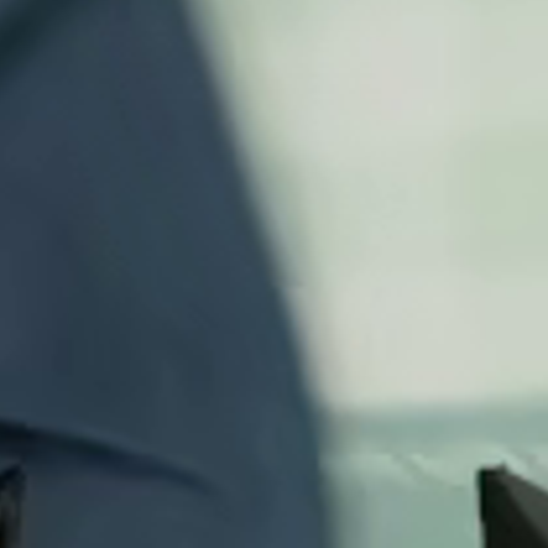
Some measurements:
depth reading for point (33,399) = 377 millimeters
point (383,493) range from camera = 365 millimeters
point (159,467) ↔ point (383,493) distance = 71 millimeters
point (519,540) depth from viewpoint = 177 millimeters
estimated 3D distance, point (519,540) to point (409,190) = 174 millimeters
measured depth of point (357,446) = 364 millimeters
